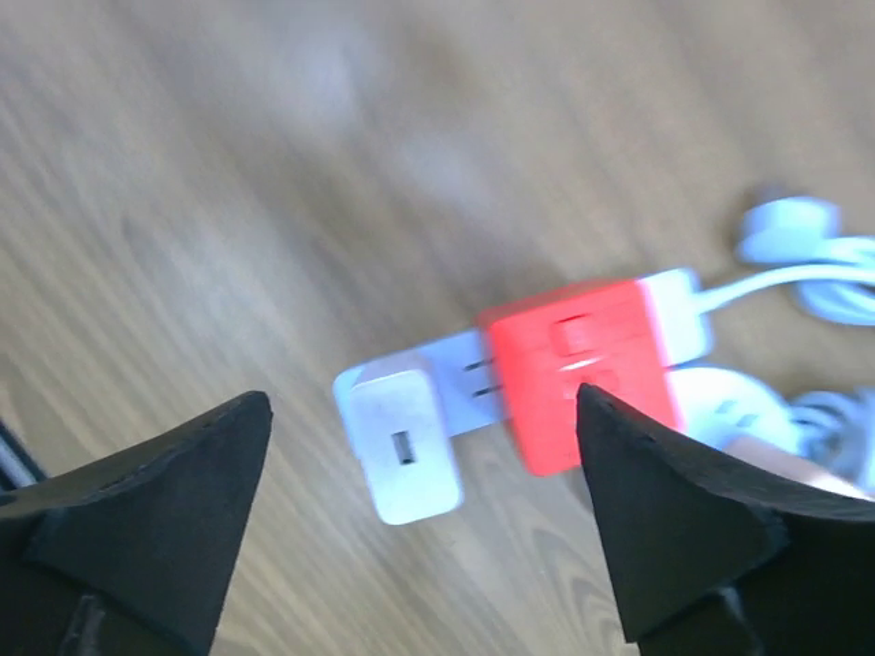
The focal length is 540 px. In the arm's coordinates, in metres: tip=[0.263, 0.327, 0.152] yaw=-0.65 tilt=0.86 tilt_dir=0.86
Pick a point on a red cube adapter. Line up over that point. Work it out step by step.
Red cube adapter: at (615, 335)
Where the gripper would land: (417, 383)
Gap right in the picture ≈ 0.069 m
Gap up in the picture ≈ 0.016 m
Picture right, in the arm's axes = (cos(yaw), sin(yaw)) = (cos(-0.65), sin(-0.65)) = (0.796, -0.605)
Picture up, in the arm's axes = (-sin(yaw), cos(yaw)) = (0.605, 0.796)
Move = gap right · picture right + gap up · picture up = 0.069 · (0.796, -0.605) + 0.016 · (0.605, 0.796) = (0.065, -0.029) m
New position = tip + move = (0.263, 0.327) + (0.065, -0.029) = (0.328, 0.298) m
Distance to move = √(0.065² + (-0.029)²) = 0.071 m
Lined up to begin with (within 0.02 m)? 0.071 ≥ 0.02, so no
